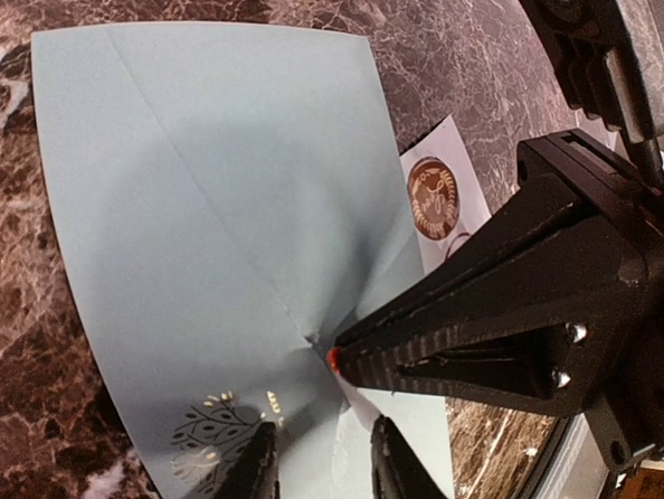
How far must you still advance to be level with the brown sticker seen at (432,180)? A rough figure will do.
0.08 m

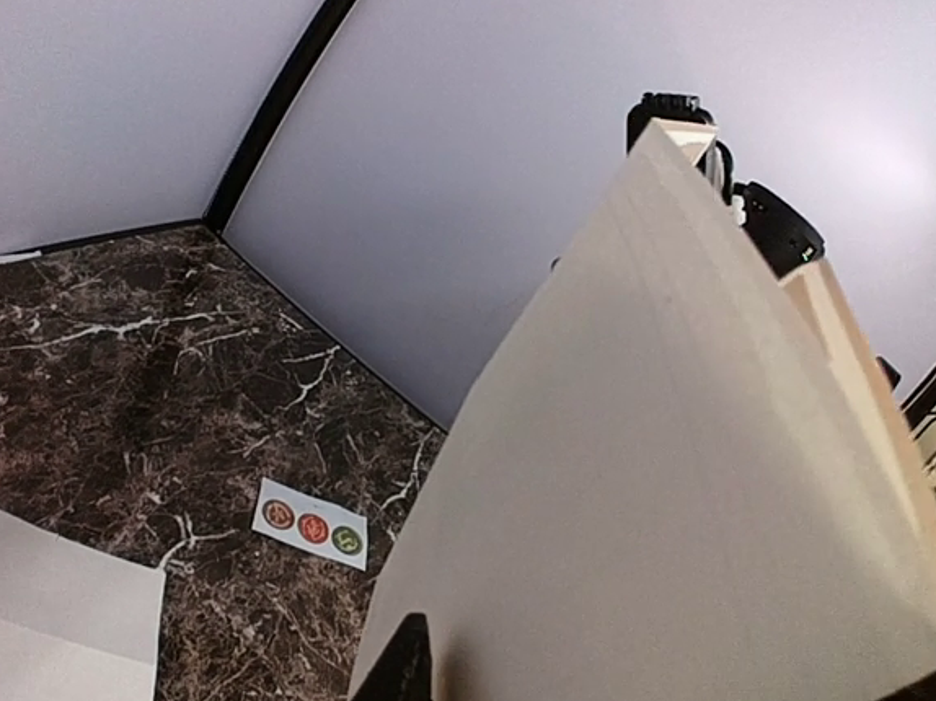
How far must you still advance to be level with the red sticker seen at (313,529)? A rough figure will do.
0.31 m

